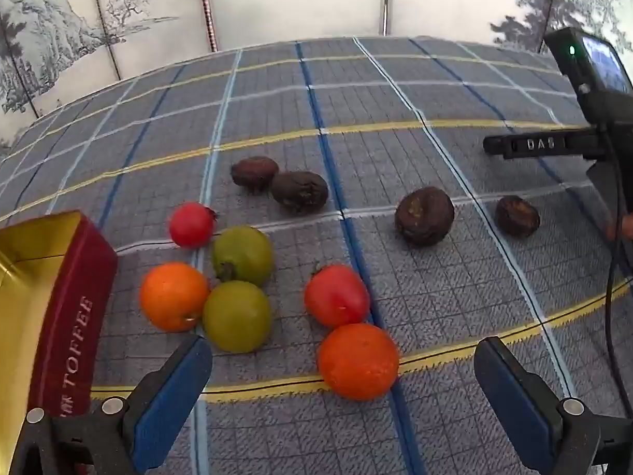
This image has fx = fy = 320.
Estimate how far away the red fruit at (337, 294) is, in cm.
16.8
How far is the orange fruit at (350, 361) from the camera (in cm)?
15.0
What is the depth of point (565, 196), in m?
0.253
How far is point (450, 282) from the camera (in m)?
0.194
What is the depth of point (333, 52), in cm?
48.2
